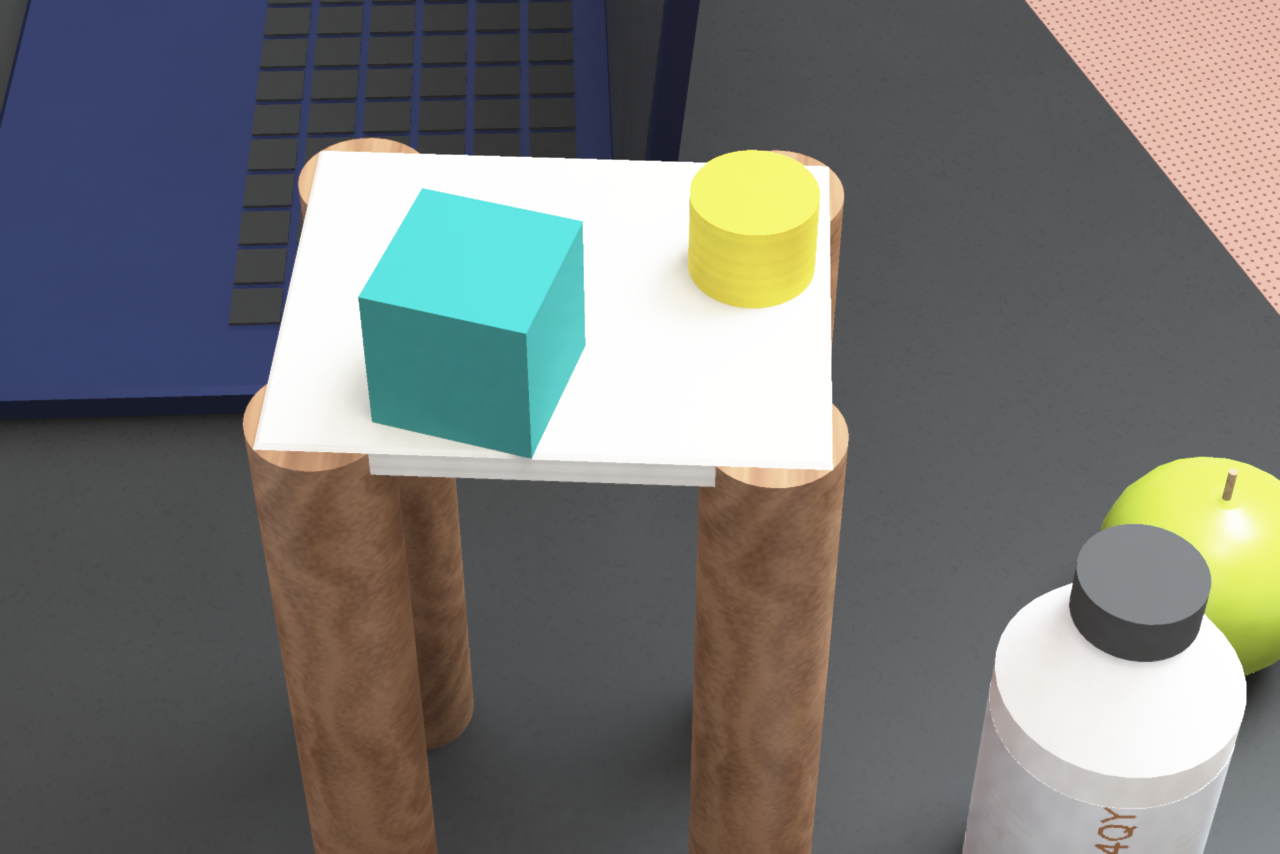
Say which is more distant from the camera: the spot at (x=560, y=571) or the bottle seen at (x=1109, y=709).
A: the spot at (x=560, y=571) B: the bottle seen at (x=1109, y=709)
A
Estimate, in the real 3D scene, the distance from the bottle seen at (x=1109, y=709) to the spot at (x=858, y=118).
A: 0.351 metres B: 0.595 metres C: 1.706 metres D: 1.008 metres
A
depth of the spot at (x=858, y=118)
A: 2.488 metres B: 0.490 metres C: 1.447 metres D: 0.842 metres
D
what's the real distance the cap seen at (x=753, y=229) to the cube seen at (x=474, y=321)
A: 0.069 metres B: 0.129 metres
A
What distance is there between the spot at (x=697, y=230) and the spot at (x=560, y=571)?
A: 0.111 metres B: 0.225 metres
B
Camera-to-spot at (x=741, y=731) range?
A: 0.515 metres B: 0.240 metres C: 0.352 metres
A
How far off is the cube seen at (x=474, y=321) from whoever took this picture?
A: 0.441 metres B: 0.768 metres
A
